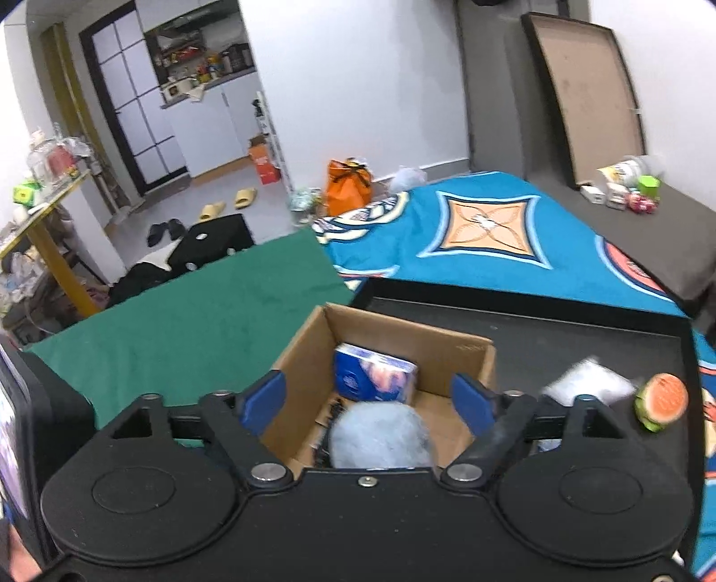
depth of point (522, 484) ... 4.9 cm.
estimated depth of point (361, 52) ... 113.9 cm.
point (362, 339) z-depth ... 29.4 cm.
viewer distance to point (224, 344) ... 42.9 cm.
